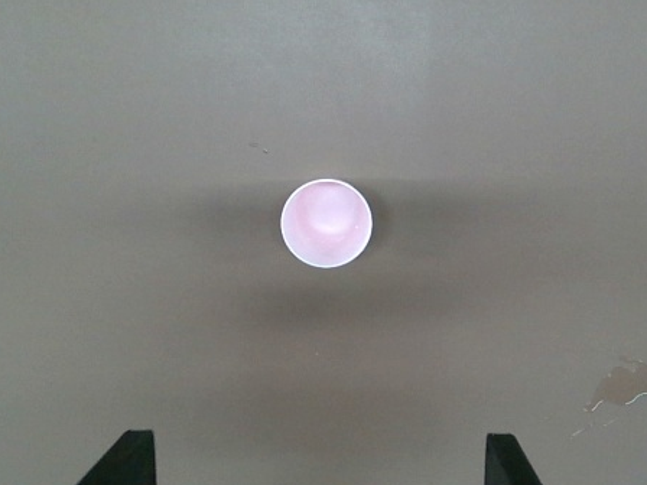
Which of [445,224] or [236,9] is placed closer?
[236,9]

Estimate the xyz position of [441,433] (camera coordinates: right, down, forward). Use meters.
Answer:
(0.129, 0.209, 0.607)

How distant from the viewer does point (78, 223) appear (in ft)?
1.861

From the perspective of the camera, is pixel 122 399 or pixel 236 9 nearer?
pixel 236 9

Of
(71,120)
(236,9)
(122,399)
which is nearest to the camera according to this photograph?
(236,9)

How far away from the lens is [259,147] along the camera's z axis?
21.25 inches

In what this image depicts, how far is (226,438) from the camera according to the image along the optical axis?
62.0 cm

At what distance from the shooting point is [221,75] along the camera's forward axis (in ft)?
1.721

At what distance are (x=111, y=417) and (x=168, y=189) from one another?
0.859ft

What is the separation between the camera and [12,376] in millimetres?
613

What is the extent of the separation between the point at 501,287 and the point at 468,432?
16.9 centimetres

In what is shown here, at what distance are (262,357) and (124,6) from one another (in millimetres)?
363

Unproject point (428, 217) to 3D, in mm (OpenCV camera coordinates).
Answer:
(104, -25, 548)

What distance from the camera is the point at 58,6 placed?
0.517 m

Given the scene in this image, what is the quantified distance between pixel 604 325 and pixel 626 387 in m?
0.079

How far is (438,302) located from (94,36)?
41.5cm

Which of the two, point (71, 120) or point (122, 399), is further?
point (122, 399)

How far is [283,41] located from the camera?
1.686 ft

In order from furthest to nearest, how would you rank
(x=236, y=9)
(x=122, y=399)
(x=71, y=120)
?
1. (x=122, y=399)
2. (x=71, y=120)
3. (x=236, y=9)

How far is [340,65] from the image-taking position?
1.696 feet

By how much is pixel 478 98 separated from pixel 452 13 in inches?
3.18

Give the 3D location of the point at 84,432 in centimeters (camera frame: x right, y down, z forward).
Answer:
(-25.9, 20.7, 62.6)

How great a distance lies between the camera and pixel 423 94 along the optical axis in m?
0.519
